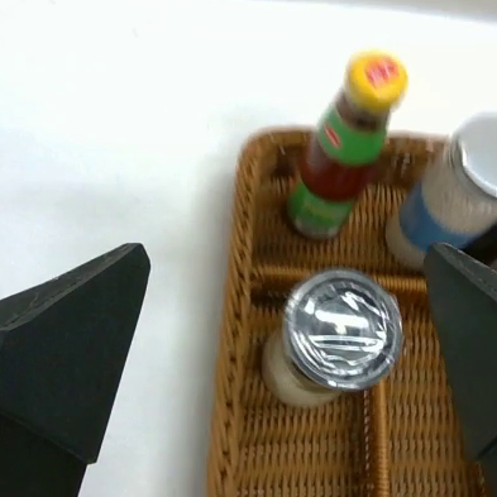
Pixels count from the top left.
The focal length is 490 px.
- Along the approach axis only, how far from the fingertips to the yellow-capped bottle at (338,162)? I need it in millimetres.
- Approximately 131 mm.
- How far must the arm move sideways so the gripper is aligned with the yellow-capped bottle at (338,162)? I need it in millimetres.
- 29 mm to the right.
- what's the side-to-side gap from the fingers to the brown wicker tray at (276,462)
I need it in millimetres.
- 11 mm to the left.
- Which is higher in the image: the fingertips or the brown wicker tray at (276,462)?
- The fingertips.
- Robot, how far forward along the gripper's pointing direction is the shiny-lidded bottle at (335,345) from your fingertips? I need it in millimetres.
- Approximately 19 mm.
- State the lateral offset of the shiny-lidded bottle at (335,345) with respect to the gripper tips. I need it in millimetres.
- 23 mm to the right.
